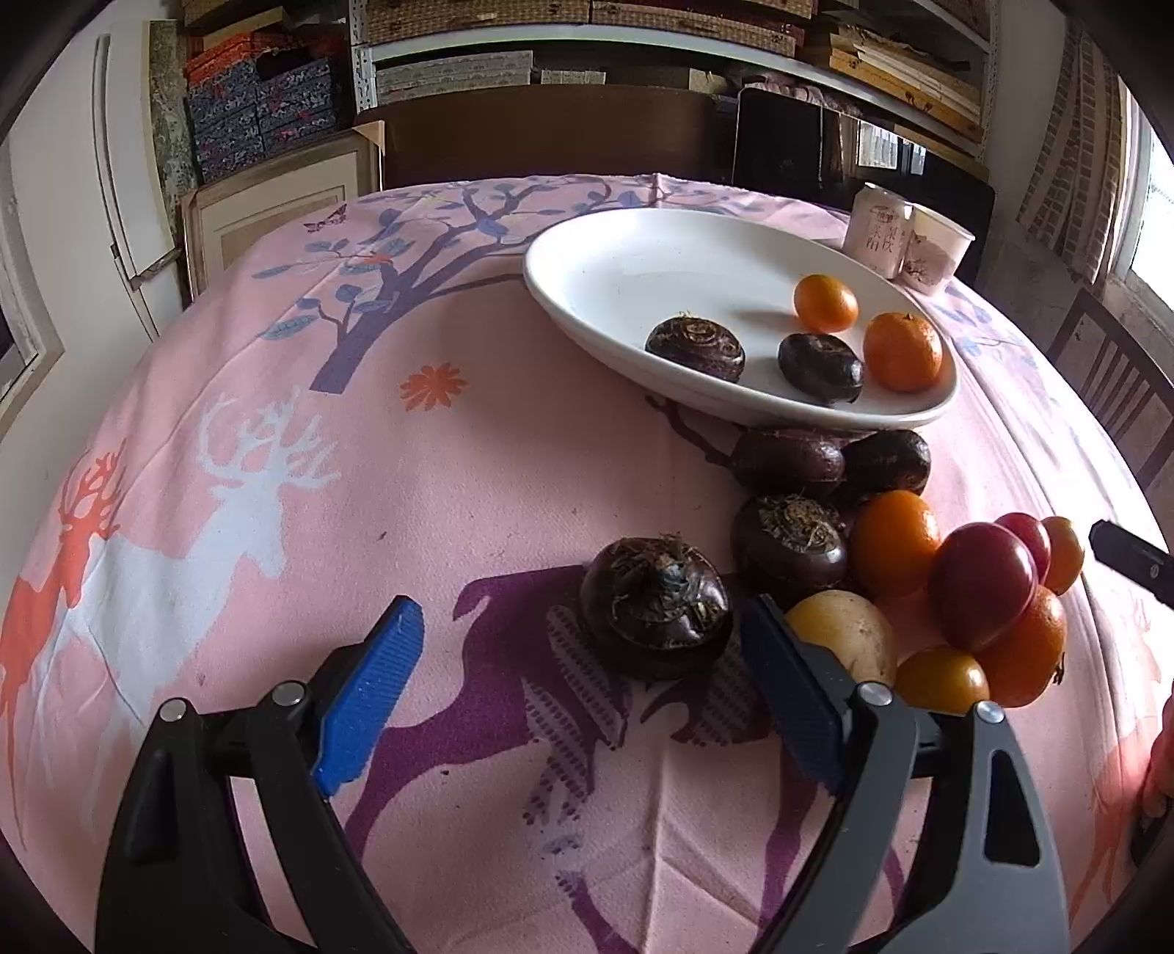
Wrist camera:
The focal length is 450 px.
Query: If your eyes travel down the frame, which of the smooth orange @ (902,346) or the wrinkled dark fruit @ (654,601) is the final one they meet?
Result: the wrinkled dark fruit
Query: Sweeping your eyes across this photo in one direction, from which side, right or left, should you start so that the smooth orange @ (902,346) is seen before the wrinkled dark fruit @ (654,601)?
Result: right
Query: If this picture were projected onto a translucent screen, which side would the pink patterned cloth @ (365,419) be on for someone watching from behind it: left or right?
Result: right
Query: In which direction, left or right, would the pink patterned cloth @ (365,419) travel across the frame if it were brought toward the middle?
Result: right
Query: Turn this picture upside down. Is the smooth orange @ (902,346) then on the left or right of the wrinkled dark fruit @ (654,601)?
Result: left
